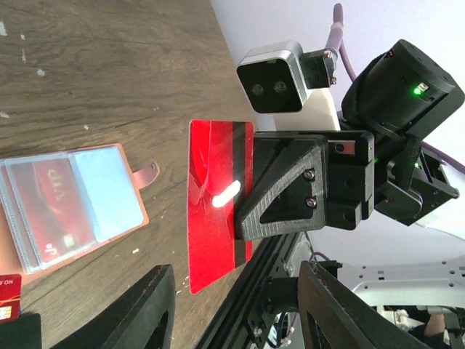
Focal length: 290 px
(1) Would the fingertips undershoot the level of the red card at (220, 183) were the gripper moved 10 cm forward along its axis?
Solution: Nope
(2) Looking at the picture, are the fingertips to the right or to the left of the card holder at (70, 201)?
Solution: Right
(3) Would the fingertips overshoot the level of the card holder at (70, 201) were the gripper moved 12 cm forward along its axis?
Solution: Nope
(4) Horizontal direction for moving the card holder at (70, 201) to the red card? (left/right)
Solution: Right
